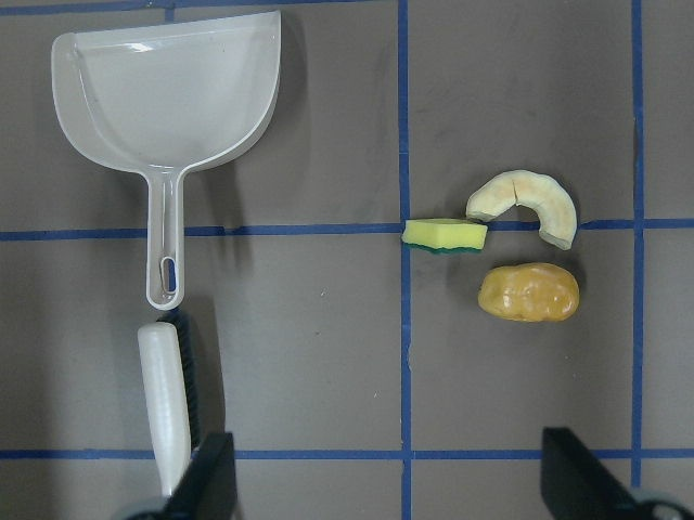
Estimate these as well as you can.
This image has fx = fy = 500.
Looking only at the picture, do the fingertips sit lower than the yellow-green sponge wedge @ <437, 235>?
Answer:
yes
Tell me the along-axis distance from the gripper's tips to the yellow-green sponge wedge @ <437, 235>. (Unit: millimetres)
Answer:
319 mm
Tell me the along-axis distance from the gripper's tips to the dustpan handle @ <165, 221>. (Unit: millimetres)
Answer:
302 mm
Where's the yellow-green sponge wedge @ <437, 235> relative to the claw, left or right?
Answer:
right
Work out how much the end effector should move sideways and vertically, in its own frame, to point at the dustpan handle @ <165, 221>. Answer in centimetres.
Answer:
18 cm left, then 6 cm up
